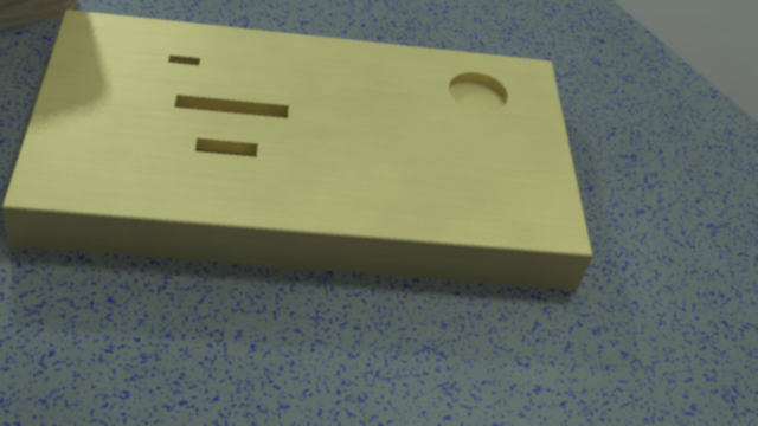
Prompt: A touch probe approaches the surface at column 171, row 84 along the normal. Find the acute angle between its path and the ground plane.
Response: 90°

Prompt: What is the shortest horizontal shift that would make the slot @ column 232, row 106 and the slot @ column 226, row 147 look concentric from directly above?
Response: 2.1 cm

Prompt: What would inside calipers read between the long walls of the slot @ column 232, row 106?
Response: 0.7 cm

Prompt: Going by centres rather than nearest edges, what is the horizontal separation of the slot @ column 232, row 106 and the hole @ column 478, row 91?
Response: 9.3 cm

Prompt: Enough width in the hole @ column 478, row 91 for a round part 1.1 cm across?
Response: yes

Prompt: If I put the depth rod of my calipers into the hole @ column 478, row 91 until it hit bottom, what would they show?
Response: 0.4 cm

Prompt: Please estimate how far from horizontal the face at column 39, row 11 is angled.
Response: 90°

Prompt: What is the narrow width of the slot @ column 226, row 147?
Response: 0.7 cm

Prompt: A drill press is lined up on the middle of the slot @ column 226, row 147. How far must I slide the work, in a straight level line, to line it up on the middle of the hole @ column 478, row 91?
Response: 10.0 cm

